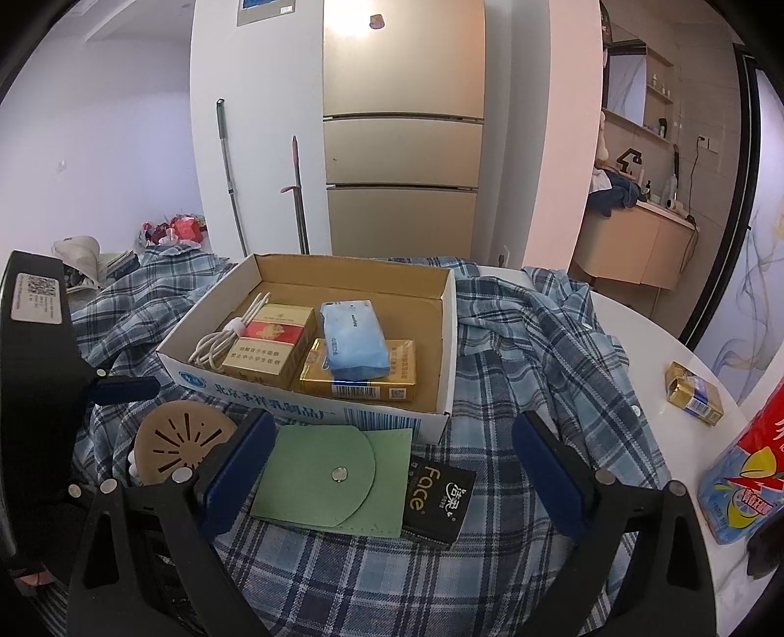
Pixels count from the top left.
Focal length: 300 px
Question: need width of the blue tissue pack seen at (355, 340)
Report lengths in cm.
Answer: approx. 4.1 centimeters

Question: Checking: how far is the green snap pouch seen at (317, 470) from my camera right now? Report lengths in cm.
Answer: approx. 15.9 centimeters

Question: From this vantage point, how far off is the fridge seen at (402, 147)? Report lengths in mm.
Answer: approx. 846 millimeters

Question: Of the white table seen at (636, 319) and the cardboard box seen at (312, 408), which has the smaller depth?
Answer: the cardboard box

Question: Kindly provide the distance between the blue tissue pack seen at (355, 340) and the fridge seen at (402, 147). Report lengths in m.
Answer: approx. 0.874 meters

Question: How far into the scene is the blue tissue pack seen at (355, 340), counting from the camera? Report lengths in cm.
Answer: approx. 20.3 centimeters

